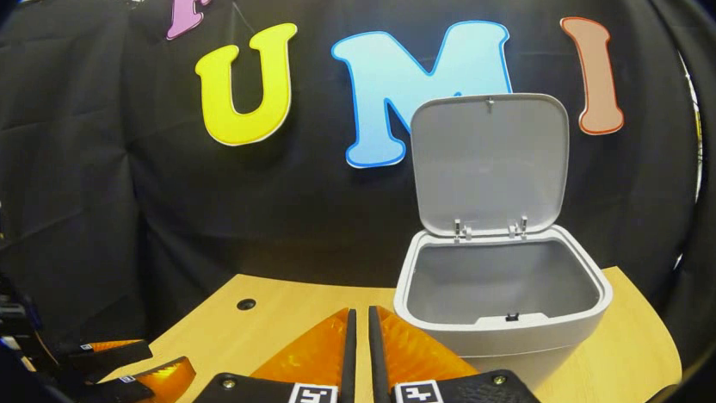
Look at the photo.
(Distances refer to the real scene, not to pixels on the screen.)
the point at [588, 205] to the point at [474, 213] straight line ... 379 millimetres
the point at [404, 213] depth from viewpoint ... 550 millimetres
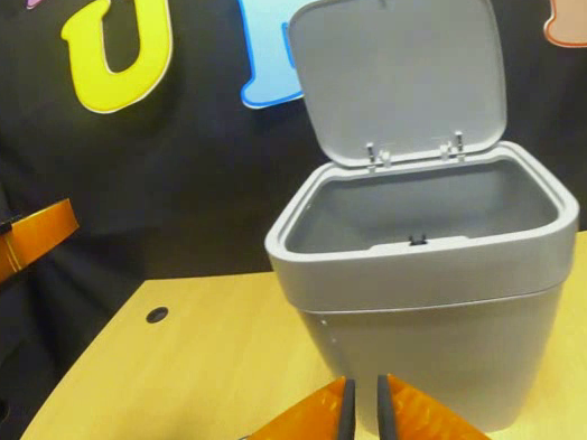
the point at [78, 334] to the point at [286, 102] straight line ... 900 millimetres
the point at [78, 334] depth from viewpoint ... 857 millimetres
